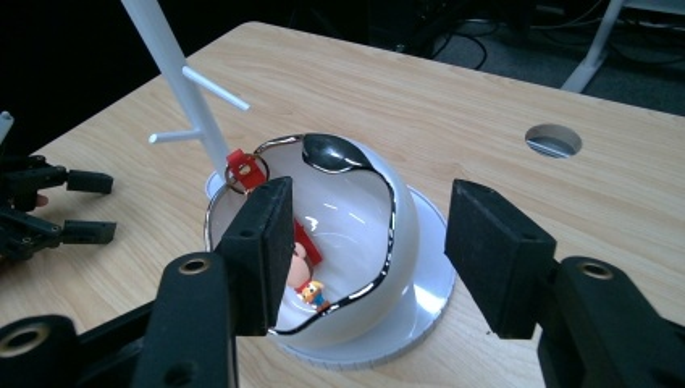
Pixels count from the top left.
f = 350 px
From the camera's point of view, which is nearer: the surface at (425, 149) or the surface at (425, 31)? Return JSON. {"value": "surface at (425, 149)"}
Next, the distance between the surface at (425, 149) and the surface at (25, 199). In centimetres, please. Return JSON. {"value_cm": 39.7}
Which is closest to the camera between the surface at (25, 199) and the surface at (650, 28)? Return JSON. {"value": "surface at (25, 199)"}
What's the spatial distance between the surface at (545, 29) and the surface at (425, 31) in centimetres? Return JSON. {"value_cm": 57.6}
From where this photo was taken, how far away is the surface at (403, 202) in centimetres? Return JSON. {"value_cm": 19.2}
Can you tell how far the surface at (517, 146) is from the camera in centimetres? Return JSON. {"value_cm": 34.1}
